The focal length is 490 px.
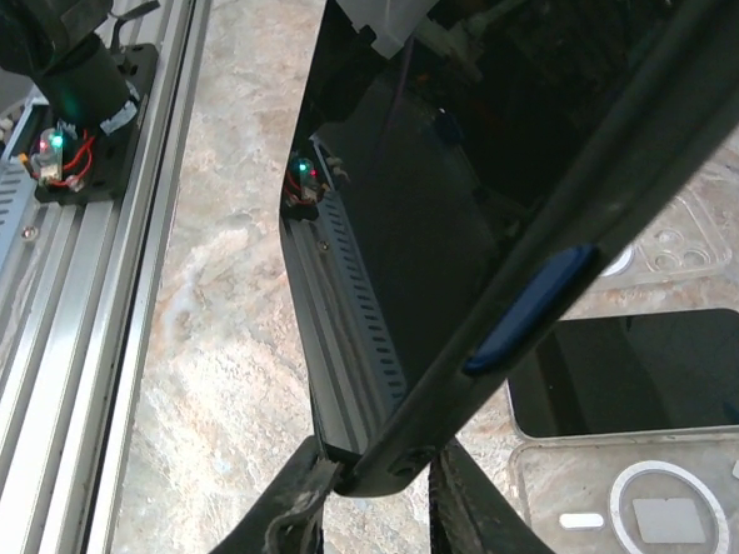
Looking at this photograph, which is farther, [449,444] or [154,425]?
[154,425]

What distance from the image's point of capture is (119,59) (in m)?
0.472

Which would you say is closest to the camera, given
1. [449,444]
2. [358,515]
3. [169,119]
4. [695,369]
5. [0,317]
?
[449,444]

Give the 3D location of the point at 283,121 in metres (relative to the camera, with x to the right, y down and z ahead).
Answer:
(-0.074, -0.133, 0.420)

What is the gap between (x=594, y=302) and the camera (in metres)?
0.310

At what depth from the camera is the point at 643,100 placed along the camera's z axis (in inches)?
1.56

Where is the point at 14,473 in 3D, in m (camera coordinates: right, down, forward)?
(-0.202, 0.111, 0.274)

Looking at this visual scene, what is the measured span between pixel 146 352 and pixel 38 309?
0.308 ft

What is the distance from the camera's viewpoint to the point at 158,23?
0.517 m

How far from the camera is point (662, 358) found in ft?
0.911

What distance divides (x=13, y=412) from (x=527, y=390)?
1.009 feet

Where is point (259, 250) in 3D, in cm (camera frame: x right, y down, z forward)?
(-7.8, -1.9, 34.7)

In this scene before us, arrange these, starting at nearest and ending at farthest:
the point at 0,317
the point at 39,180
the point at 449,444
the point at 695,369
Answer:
1. the point at 449,444
2. the point at 695,369
3. the point at 0,317
4. the point at 39,180

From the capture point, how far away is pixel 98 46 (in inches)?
14.81

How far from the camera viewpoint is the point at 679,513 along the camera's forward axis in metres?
0.242

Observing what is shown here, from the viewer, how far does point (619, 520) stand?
24.1 centimetres

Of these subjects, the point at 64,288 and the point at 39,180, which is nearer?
the point at 64,288

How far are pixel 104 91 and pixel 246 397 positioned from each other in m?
0.279

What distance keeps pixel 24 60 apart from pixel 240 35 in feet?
0.707

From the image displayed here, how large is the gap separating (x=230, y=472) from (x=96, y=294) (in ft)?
0.546

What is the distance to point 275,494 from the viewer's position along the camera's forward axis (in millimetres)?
69

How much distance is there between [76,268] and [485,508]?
368mm
